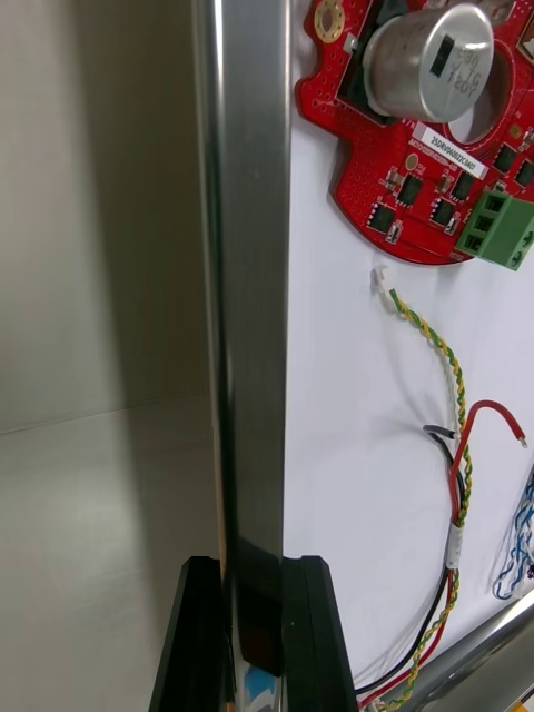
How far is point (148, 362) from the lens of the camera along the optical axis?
9.5 centimetres

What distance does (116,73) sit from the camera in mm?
74

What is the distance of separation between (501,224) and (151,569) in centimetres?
13.7

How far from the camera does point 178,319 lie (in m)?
0.095

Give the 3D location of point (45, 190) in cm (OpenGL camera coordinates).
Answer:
(-3.6, 2.8, -7.4)

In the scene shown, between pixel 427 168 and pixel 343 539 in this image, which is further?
pixel 343 539

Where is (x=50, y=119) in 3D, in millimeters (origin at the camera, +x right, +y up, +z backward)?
(-34, 39, -71)

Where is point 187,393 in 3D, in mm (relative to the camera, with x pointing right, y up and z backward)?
(-16, -9, -103)

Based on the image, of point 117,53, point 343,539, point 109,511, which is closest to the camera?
point 117,53

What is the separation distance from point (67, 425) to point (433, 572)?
190mm

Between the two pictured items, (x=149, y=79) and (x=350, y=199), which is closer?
(x=149, y=79)

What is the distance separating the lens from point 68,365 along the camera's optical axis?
87 mm

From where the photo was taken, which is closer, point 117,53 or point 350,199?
point 117,53

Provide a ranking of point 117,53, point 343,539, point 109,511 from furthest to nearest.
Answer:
point 343,539, point 109,511, point 117,53

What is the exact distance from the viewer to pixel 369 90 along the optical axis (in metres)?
0.103

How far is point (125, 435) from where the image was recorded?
98 millimetres

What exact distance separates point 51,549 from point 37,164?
82 millimetres

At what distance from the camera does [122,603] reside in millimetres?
116

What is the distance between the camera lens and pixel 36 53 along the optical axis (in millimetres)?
67

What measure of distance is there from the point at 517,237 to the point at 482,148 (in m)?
0.027

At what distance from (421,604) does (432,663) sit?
0.058 m

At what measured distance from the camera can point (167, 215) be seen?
86mm

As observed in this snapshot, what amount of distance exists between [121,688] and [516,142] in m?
0.197
